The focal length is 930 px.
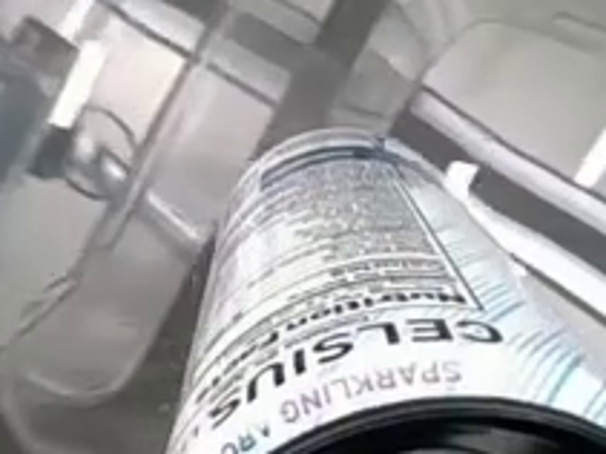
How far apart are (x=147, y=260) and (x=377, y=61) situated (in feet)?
0.401

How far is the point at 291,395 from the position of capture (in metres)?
0.085

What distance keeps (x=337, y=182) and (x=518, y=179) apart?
202 mm

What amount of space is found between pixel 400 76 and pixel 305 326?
0.949 ft

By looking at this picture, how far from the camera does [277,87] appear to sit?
389mm

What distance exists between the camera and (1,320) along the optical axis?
401mm

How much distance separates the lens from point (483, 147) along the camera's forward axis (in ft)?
1.167

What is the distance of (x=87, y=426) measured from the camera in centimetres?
37.5

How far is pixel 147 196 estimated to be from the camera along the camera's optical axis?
1.296 ft

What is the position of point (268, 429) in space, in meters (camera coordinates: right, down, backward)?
(-0.003, 0.018, -0.083)

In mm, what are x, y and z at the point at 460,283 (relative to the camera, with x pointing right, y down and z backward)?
(18, 6, -104)

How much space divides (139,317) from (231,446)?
0.997 feet

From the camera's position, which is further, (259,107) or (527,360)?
(259,107)

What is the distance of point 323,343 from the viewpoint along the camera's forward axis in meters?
0.091

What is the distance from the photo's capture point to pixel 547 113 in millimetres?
352

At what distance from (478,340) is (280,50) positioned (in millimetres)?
317

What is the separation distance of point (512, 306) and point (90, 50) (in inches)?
13.87

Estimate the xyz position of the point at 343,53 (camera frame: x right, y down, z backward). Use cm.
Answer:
(1.7, -6.8, -38.4)

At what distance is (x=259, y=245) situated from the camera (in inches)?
5.44
